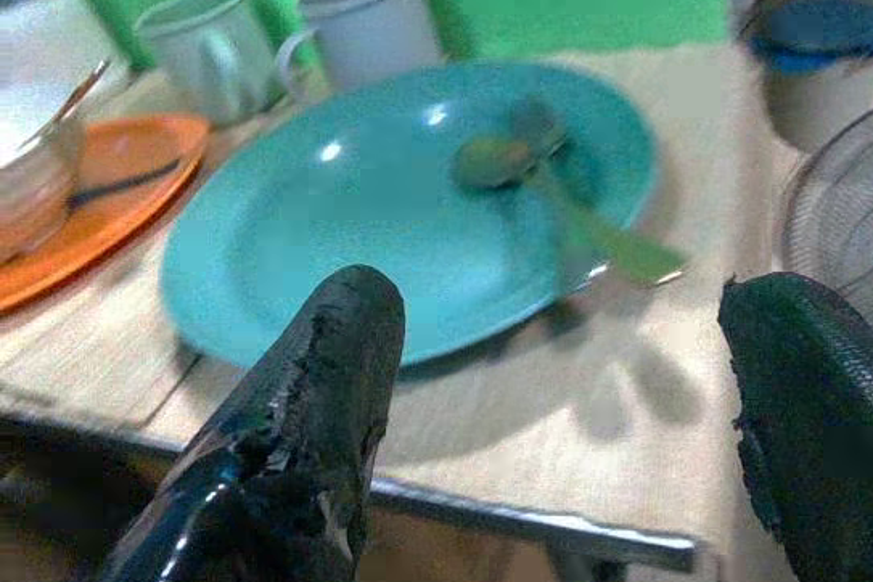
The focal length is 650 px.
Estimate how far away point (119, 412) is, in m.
0.256
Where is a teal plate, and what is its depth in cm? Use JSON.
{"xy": [401, 206], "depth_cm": 32.6}
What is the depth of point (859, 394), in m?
0.067
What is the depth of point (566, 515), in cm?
19.0
